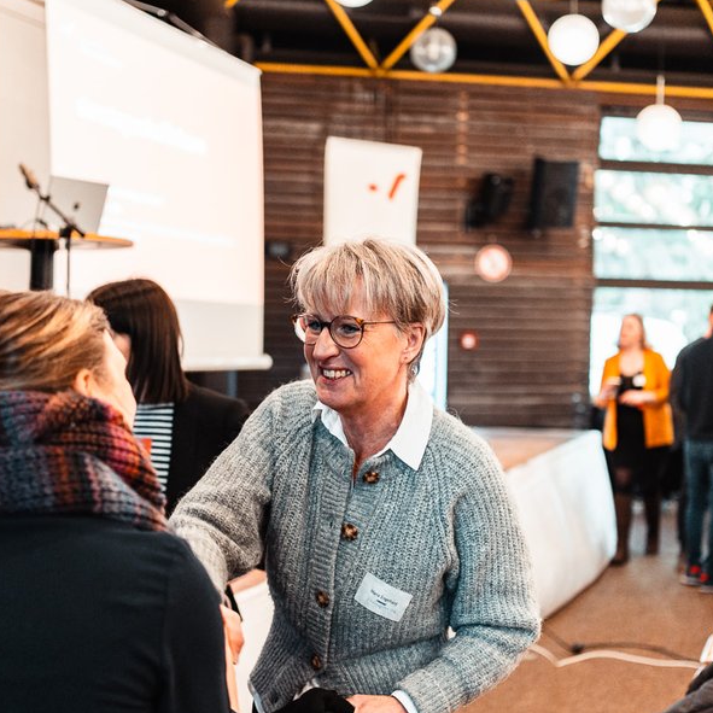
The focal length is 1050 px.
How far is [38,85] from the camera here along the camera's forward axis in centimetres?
588

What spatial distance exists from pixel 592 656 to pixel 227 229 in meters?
3.31

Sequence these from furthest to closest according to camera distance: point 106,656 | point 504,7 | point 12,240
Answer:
point 504,7 > point 12,240 > point 106,656

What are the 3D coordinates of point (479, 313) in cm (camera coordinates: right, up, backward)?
(115, 40, -980)

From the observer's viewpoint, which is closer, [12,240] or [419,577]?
[419,577]

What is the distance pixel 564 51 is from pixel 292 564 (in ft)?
19.0

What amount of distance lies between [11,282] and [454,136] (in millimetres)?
5331

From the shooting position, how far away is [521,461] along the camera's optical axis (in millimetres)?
5666

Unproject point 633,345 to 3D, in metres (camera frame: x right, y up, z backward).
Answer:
(1.82, 0.07, -6.90)

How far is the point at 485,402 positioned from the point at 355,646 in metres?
8.30

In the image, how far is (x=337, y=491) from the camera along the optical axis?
1.64m

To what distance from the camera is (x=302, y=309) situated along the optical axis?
67.7 inches

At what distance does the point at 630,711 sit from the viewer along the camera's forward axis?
414 cm

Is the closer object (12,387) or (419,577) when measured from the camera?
(12,387)

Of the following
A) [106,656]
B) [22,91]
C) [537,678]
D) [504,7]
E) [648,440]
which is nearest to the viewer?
[106,656]

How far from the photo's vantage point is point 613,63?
10.0 metres

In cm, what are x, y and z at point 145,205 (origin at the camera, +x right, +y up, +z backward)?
(-114, 81, -567)

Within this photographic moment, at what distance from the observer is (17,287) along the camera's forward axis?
564 cm

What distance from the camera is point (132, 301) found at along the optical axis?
8.20 ft

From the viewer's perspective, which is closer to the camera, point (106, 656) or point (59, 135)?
point (106, 656)

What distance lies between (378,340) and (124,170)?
164 inches

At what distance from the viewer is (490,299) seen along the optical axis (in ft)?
32.2

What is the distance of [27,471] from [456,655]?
2.49 feet
